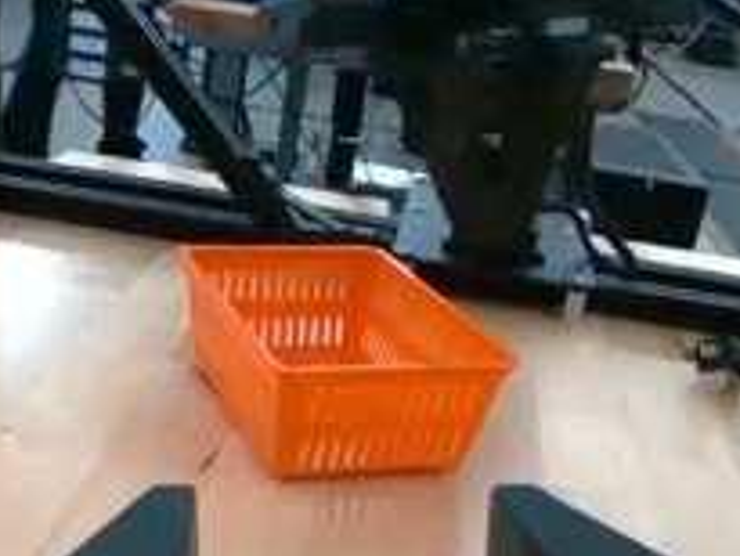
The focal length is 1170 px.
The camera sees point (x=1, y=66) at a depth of 78.3 cm.
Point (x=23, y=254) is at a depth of 70.7 cm.
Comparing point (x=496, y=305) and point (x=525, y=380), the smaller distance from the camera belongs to point (x=525, y=380).
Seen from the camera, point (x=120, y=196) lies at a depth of 79.3 cm.
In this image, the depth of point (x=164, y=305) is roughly 66.2 cm.
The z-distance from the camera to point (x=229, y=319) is 52.4 cm.
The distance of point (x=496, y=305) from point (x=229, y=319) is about 26.6 cm.
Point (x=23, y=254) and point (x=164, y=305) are 11.0 cm apart.
